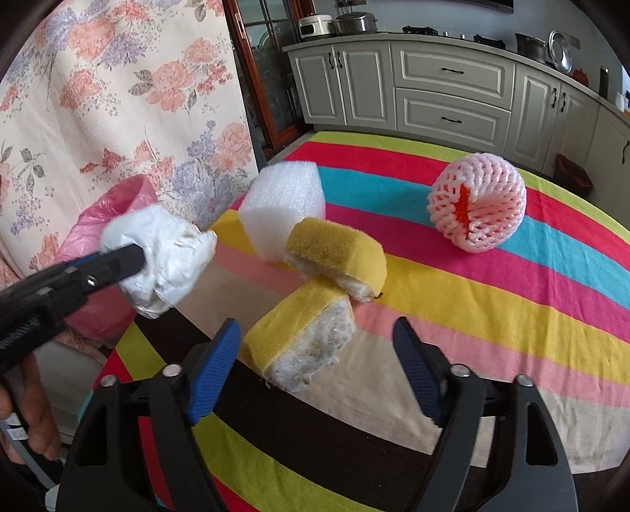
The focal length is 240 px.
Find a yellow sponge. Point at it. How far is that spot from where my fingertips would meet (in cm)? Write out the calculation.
Where the fingertips would meet: at (318, 327), depth: about 12.9 cm
Yellow sponge: at (325, 247), depth: about 12.7 cm
Forward = object depth - fingertip depth = 12.7 - 12.9 = -0.2 cm
Right of the fingertips: about 0.3 cm
Down from the fingertips: about -4.3 cm
Distance = sqrt(forward^2 + right^2 + down^2) = sqrt((-0.2)^2 + 0.3^2 + (-4.3)^2) = 4.3 cm
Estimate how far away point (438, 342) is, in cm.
14.0
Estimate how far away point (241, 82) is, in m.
1.382
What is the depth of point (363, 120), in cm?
148.9
